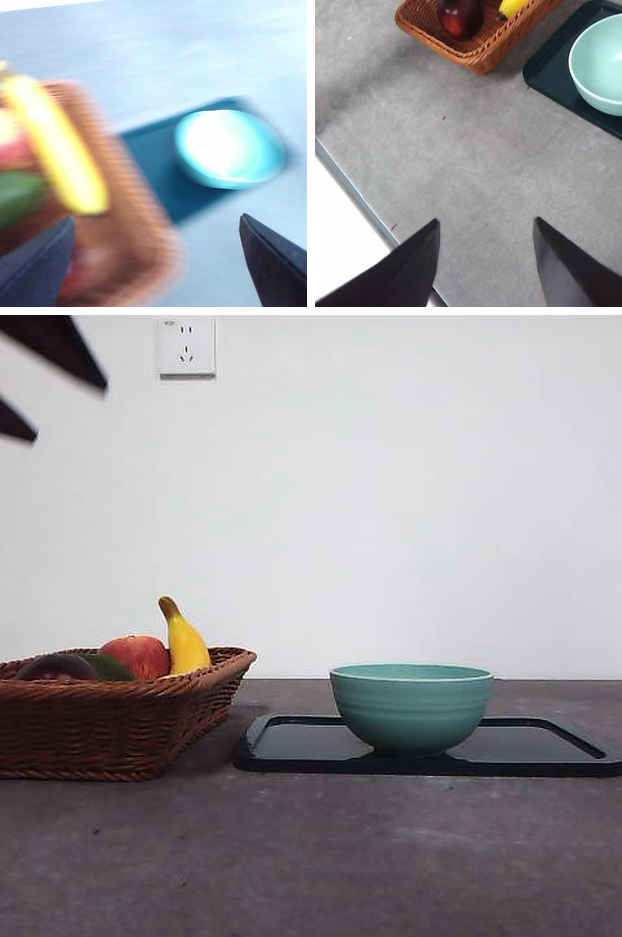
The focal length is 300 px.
**In the wrist camera image, what side-to-side and up-down translation aligns the tool tip with the plum at (461,14) in centimetres?**
3 cm to the left, then 11 cm up

**What advance is still needed to bring the fingertips level with the plum at (461,14) in centimetres?**
35 cm

